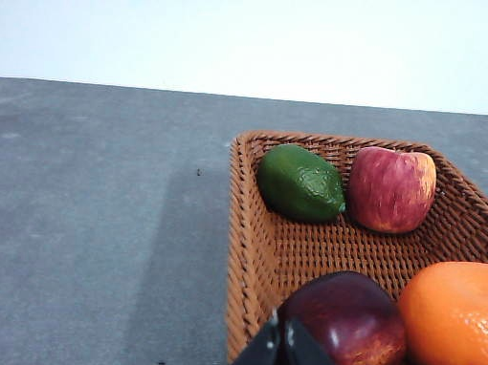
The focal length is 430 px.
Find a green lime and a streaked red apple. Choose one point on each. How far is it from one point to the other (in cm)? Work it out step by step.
Green lime: at (300, 181), depth ≈ 34.8 cm
Streaked red apple: at (392, 188), depth ≈ 33.5 cm
Gap in the image plane ≈ 7.1 cm
Depth gap = 34.8 - 33.5 = 1.3 cm
Total distance = sqrt(gap in the image plane^2 + depth gap^2) = sqrt(7.1^2 + 1.3^2) = 7.2 cm
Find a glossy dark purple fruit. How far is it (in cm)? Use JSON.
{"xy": [343, 325], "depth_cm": 20.0}
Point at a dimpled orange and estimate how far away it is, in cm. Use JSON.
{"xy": [475, 323], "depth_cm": 21.2}
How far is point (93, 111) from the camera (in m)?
0.569
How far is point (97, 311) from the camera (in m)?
0.280
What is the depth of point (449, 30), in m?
0.672
